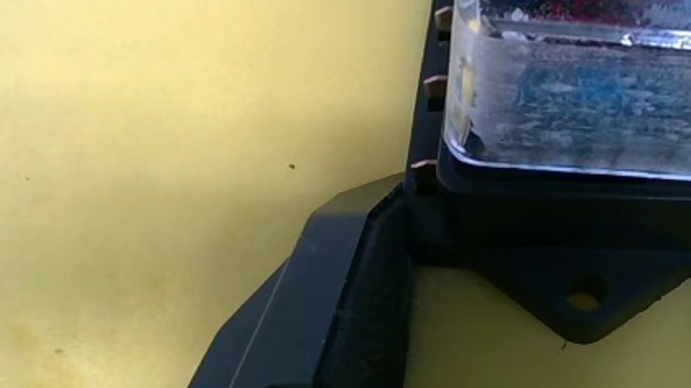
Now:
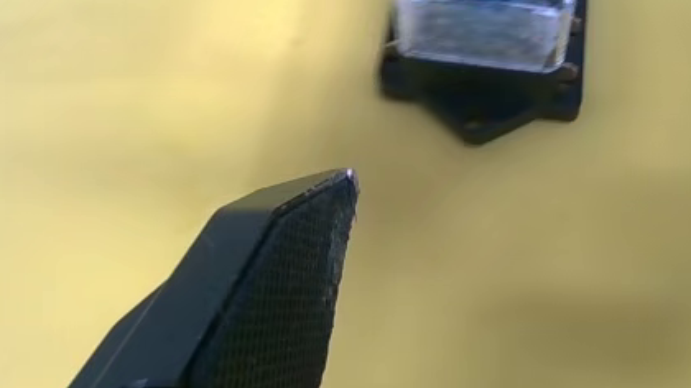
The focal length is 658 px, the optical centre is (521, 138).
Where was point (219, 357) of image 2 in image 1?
on the gripper
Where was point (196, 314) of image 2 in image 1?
on the gripper
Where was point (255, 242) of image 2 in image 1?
on the gripper
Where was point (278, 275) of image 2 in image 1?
on the gripper
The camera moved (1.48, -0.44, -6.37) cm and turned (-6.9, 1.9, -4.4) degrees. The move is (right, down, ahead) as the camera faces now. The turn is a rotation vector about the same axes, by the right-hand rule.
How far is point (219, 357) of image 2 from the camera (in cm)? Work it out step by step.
In image 1: it moves with the camera, so can't triangulate
Depth: about 6.0 cm
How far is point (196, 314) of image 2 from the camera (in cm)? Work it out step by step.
In image 1: it moves with the camera, so can't triangulate
Depth: about 6.1 cm
